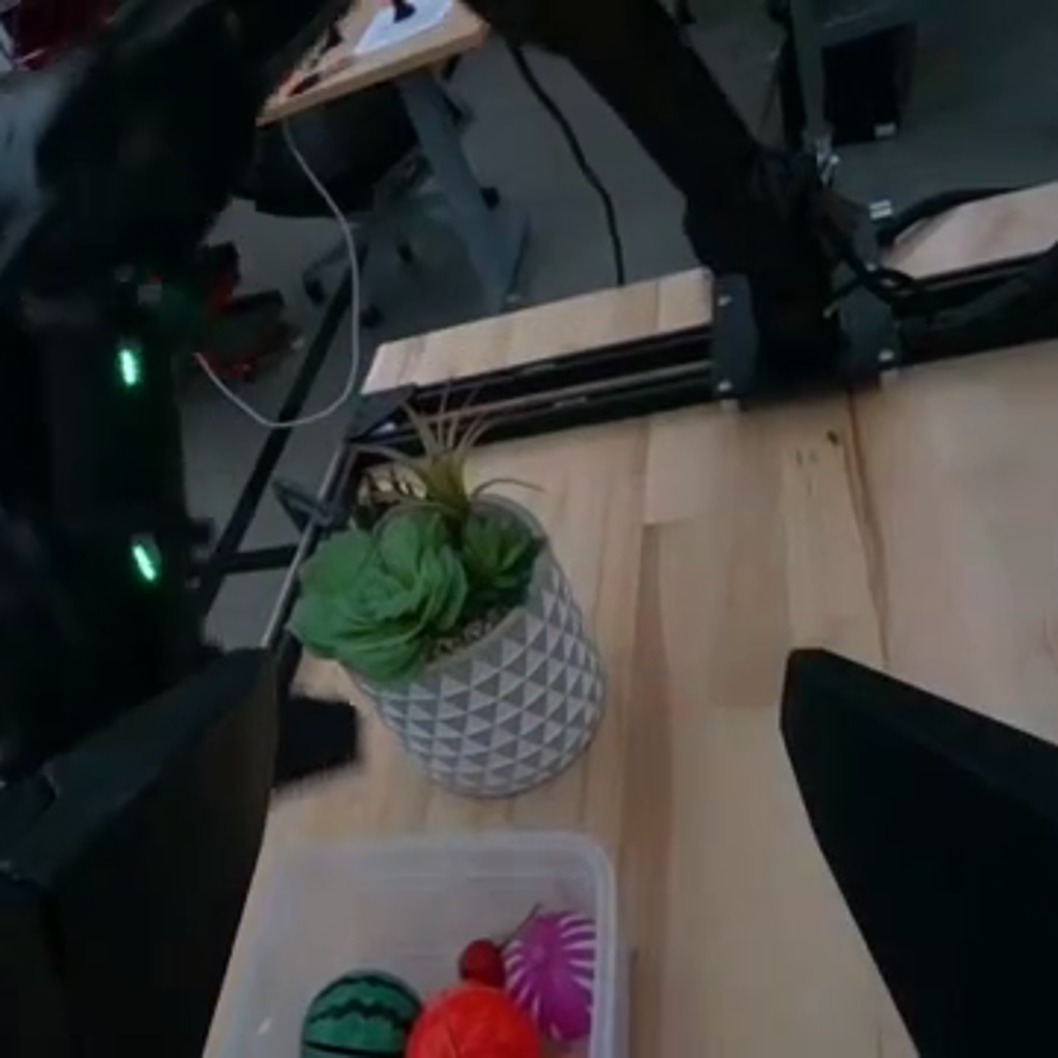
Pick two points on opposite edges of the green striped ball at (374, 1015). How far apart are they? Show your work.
Real span ≈ 5.1 cm
Endpoints: (307, 1015), (415, 1015)
Apparent span = 415 − 307 = 108 px
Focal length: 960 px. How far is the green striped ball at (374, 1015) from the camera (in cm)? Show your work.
Distance from the camera = focal length × real span ÷ apparent span = 960 × 5.1 ÷ 108 = 45.3 cm
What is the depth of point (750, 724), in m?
0.527
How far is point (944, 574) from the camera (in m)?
0.545
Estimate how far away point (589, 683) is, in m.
0.542
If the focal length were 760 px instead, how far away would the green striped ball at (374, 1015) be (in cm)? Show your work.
Distance from the camera = focal length × real span ÷ apparent span = 760 × 5.1 ÷ 108 = 35.9 cm
